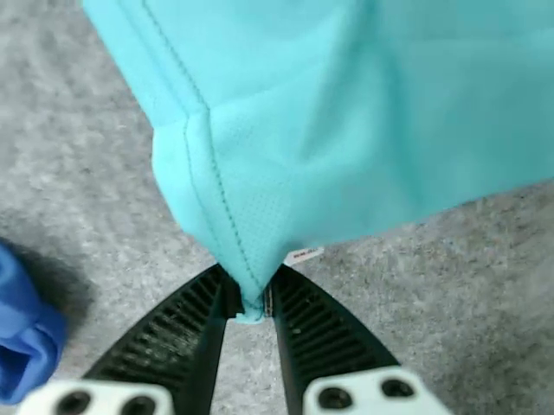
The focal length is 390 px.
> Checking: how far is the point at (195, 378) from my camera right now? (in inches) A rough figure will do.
Maybe 3 in.
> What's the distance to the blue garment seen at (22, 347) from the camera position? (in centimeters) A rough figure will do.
15 cm from the camera.
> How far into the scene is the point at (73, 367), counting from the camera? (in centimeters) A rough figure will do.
About 18 cm.
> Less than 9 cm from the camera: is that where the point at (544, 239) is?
No
